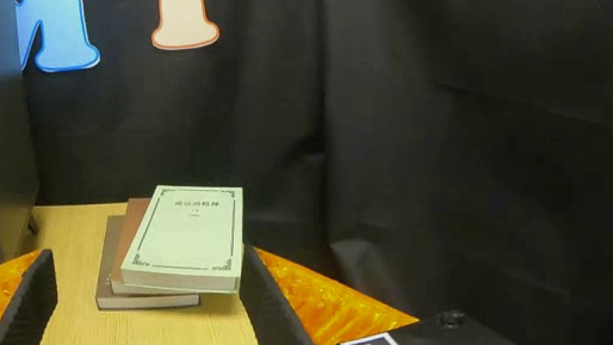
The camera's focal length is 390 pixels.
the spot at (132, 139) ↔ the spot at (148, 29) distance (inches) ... 11
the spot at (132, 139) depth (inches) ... 32
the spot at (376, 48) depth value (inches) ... 31
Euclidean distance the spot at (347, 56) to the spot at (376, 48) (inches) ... 3
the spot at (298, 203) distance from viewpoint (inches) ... 39
